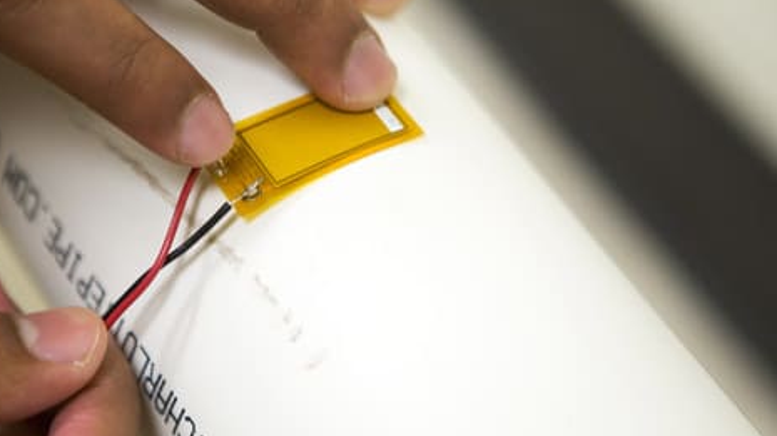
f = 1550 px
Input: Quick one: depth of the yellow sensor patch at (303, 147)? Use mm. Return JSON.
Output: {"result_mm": 266}
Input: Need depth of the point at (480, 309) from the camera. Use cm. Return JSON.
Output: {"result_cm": 25.1}
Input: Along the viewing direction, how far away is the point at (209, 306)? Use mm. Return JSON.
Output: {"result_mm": 262}
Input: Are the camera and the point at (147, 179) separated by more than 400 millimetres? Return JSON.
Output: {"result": false}
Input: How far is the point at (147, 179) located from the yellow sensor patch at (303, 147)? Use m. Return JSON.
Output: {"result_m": 0.029}
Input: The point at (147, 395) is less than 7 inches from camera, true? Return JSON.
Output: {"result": false}
